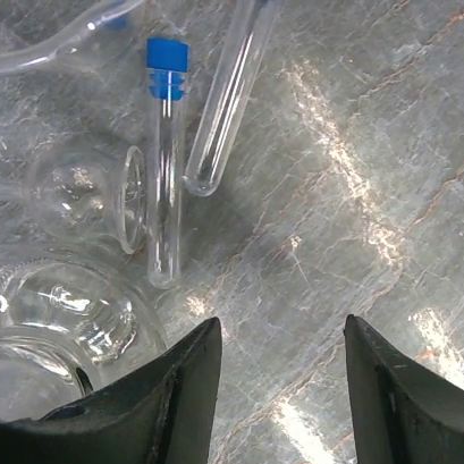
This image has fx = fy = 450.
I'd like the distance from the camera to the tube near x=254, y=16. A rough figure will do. 15 centimeters
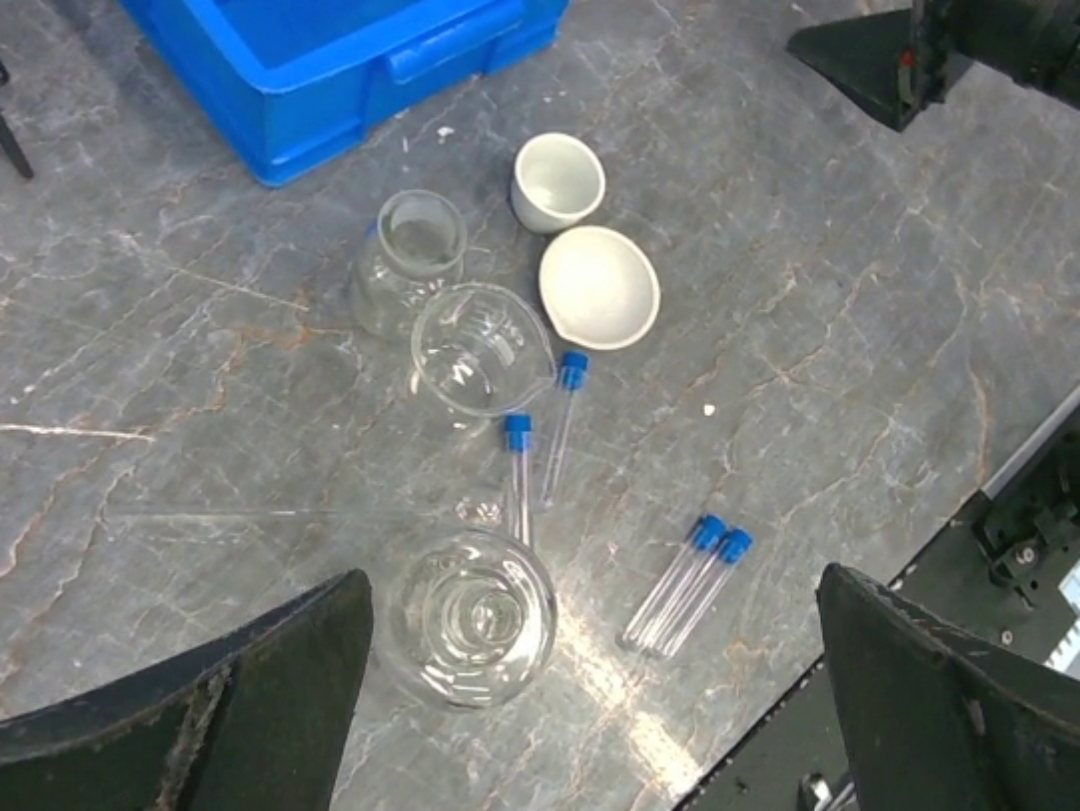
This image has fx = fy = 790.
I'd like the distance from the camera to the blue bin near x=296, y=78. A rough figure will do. 29 centimeters
